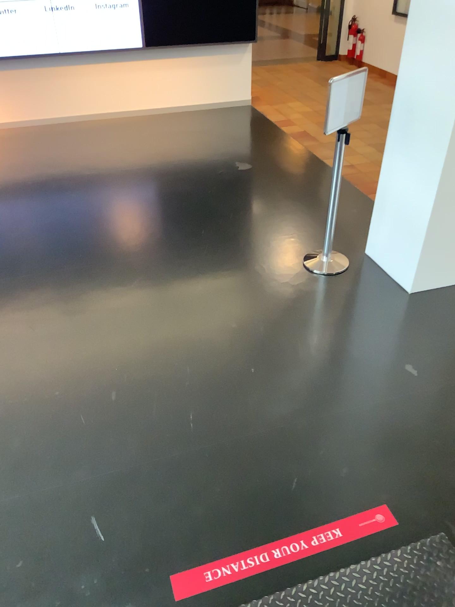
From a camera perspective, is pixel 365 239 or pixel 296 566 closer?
pixel 296 566

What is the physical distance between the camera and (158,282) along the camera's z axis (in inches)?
147

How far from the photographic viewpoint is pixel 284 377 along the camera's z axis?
294 cm

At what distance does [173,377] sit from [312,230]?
82.0 inches

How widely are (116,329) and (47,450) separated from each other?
970 millimetres

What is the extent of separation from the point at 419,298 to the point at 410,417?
3.75 feet

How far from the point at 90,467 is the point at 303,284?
6.52 ft

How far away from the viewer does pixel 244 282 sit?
12.3 feet

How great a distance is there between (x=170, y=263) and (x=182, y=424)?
5.31 ft

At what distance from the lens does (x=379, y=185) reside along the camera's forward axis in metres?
3.72

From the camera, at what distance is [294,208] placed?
4.74 metres

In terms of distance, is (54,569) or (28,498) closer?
(54,569)

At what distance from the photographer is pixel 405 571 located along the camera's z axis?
186cm

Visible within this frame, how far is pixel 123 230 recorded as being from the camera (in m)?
4.44

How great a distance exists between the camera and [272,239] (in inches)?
167

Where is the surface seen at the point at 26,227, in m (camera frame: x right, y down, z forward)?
(-1.78, -0.62, 4.47)

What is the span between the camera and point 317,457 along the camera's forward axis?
2479 millimetres

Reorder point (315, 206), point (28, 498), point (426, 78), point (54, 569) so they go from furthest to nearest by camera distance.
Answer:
point (315, 206)
point (426, 78)
point (28, 498)
point (54, 569)

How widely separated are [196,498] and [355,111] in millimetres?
2536

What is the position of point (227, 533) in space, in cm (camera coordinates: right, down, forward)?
(0, 101, 215)

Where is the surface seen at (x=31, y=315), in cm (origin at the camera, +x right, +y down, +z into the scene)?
(-133, 12, 341)

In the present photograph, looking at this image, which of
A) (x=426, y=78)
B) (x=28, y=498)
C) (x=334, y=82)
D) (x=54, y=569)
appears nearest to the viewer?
(x=54, y=569)

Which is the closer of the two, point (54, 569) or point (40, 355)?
point (54, 569)
